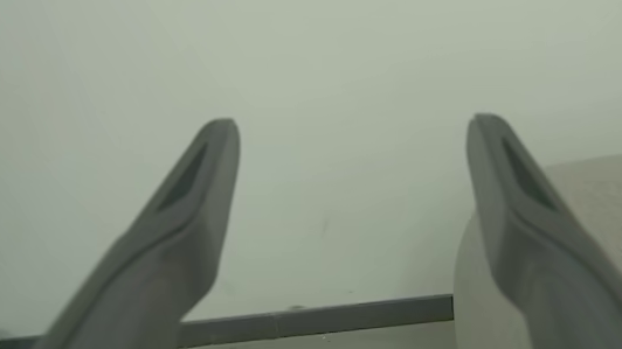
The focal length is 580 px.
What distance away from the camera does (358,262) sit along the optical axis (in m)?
0.896

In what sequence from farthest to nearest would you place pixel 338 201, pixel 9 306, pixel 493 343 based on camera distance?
pixel 9 306 → pixel 338 201 → pixel 493 343

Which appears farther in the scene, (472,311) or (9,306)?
(9,306)

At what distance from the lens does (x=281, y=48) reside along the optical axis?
2.500ft

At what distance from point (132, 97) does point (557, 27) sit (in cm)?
57.5

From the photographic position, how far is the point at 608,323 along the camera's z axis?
0.069 meters

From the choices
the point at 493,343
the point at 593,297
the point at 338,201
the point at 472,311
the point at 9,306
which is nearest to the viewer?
the point at 593,297

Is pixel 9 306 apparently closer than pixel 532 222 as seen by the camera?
No

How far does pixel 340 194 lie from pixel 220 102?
21.7 cm

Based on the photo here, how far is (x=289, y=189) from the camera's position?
0.849 m

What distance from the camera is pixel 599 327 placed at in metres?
0.069

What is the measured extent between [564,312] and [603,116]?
800mm

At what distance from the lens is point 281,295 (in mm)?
928

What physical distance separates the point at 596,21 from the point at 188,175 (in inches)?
29.98

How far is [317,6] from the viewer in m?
0.736

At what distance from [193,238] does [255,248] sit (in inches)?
32.26

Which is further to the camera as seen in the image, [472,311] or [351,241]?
[351,241]

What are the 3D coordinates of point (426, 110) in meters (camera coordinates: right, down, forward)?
(0.156, -0.087, 0.787)

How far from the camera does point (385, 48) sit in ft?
2.473

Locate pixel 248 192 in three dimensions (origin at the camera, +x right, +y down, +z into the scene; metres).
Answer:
(-0.091, 0.025, 0.854)

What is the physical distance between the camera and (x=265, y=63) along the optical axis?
0.773m

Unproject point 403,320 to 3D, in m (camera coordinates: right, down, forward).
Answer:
(0.144, 0.226, 0.931)

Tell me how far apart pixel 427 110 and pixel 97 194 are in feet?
1.621
